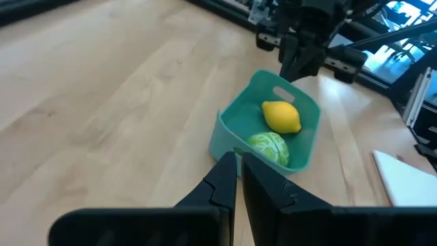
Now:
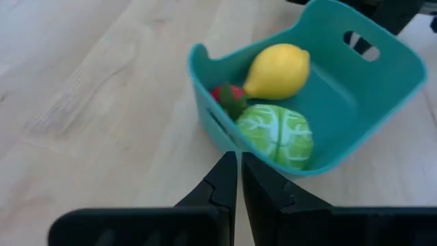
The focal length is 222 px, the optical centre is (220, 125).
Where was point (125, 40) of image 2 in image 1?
[142, 86]
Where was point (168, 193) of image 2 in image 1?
[174, 194]
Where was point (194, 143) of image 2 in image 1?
[192, 163]
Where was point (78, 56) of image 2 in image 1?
[108, 92]
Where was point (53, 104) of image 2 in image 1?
[89, 123]
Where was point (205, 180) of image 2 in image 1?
on the gripper
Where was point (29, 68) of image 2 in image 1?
[70, 95]
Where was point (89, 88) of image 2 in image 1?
[116, 116]
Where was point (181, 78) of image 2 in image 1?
[183, 119]
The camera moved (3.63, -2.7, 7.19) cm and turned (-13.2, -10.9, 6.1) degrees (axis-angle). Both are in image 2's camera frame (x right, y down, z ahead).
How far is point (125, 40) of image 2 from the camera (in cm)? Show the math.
In image 1: (142, 86)
Lens distortion: small
Corrected for the turn = (142, 86) rotated by (13.2, 10.9, -6.1) degrees = (177, 40)
Disparity in x = 177 - 125 = 52 px
Pixels from centre = 177 - 220 = -43 px
Depth = (focal length · move right - pixels from centre · move ahead) / disparity = (222 · 3.63 - (-43) · 7.19) / 52 = (805.86 - (-309.17)) / 52 = 1115.03 / 52 = 21.4 cm
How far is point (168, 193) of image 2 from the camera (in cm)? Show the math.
In image 1: (174, 194)
Lens distortion: small
Corrected for the turn = (174, 194) rotated by (13.2, 10.9, -6.1) degrees = (222, 142)
Disparity in x = 222 - 168 = 54 px
Pixels from centre = 222 - 220 = 2 px
Depth = (focal length · move right - pixels from centre · move ahead) / disparity = (222 · 3.63 - 2 · 7.19) / 54 = (805.86 - 14.38) / 54 = 791.48 / 54 = 14.7 cm
